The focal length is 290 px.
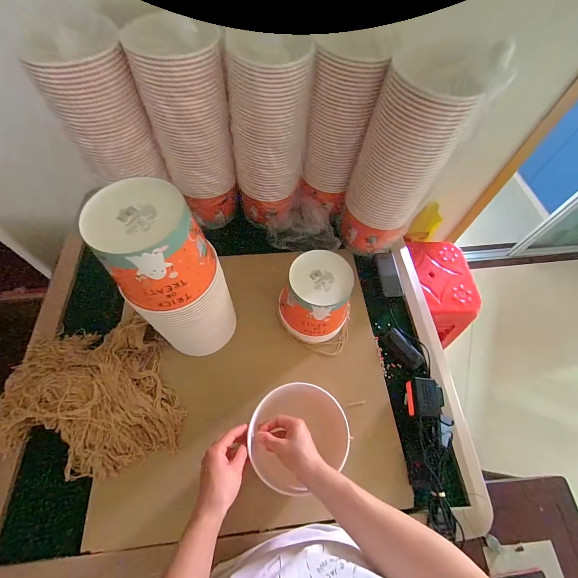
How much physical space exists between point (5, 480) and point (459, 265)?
1286mm

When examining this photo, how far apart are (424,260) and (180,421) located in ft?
2.944

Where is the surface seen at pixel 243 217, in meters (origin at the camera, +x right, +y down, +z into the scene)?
(-0.125, -0.197, 0.808)

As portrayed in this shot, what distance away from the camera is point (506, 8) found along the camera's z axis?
0.967 metres

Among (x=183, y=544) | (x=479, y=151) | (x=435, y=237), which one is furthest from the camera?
(x=435, y=237)

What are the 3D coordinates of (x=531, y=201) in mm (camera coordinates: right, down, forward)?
(1606, -582, 1940)

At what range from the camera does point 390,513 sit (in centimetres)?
36.9

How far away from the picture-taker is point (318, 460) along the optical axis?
424mm

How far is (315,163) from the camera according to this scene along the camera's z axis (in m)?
0.691

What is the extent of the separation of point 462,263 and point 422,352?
0.522 metres

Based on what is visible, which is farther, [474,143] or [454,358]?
[454,358]

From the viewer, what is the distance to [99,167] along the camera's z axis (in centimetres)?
60.7

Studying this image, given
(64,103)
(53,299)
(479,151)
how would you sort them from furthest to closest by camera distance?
1. (479,151)
2. (53,299)
3. (64,103)

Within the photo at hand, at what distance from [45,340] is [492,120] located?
1566 mm

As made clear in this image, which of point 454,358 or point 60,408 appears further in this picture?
point 454,358

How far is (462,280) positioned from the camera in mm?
985

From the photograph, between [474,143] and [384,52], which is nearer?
[384,52]

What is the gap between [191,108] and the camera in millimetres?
545

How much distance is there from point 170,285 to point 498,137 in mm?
1295

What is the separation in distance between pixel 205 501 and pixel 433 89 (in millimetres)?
709

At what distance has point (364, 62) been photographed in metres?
0.506

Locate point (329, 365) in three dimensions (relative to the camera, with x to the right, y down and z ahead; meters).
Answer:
(0.093, 0.174, 0.666)

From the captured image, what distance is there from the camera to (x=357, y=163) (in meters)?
0.656
